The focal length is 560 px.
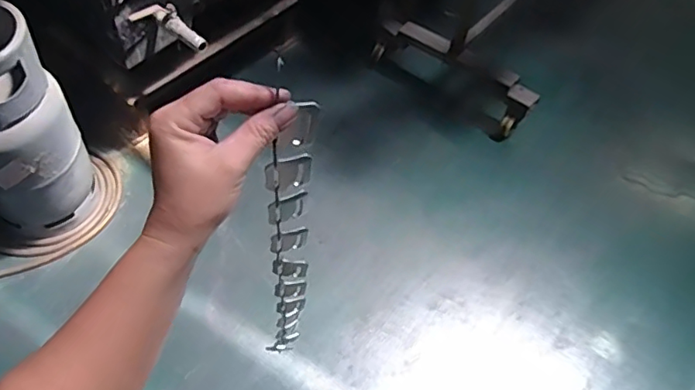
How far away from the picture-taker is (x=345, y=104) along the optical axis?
185.6cm

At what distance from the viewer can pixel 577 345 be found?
1460mm

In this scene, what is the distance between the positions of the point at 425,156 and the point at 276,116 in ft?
4.922

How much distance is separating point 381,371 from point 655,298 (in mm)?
758

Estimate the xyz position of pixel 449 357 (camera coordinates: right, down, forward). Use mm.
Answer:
(248, 412, 1423)

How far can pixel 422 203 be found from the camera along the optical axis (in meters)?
1.748

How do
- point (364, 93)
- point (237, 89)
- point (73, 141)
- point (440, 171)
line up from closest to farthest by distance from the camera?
point (237, 89), point (73, 141), point (440, 171), point (364, 93)

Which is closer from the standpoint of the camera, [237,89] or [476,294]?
[237,89]

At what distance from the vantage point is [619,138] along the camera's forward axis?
1900 millimetres

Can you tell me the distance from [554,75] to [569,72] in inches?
2.42

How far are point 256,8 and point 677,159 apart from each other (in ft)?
4.487

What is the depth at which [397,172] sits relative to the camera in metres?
1.807

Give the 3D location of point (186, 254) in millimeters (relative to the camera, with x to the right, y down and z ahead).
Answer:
(-105, 38, 350)

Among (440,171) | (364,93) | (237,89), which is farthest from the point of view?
(364,93)

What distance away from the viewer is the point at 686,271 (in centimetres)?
171.4

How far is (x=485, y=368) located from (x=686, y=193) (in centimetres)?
88.0

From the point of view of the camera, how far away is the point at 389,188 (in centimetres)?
177.8

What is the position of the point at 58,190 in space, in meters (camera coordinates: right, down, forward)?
(-0.762, -0.013, 1.388)

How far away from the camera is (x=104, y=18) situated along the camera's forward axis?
136.2 centimetres

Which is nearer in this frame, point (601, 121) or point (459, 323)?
point (459, 323)

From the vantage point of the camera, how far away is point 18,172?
1263mm

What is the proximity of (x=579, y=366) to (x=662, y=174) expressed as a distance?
733mm

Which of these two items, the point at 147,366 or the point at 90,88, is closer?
the point at 147,366
